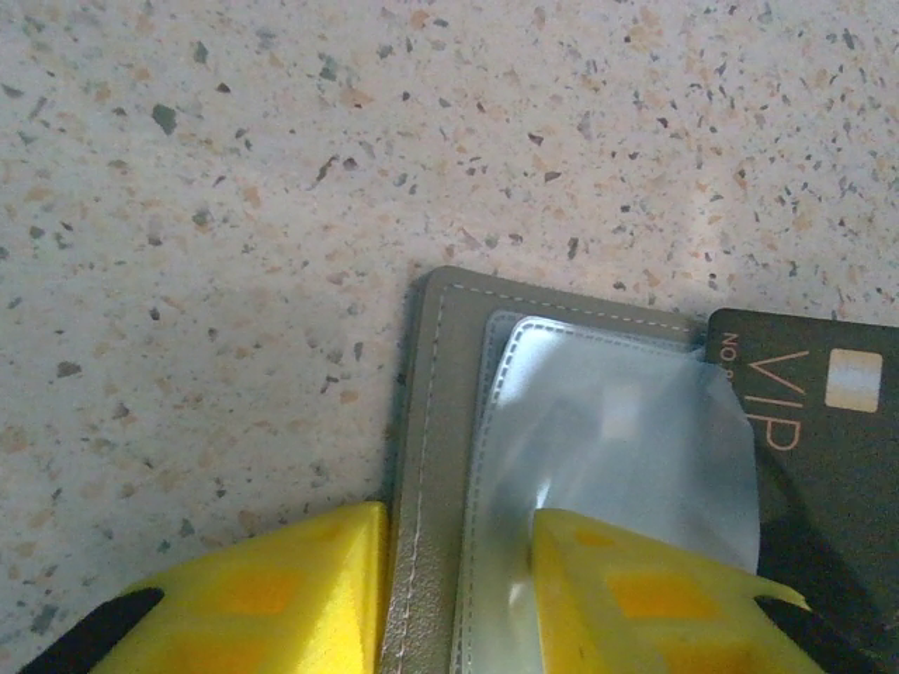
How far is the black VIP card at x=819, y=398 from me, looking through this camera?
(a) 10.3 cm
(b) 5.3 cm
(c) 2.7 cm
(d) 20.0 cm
(a) 10.3 cm
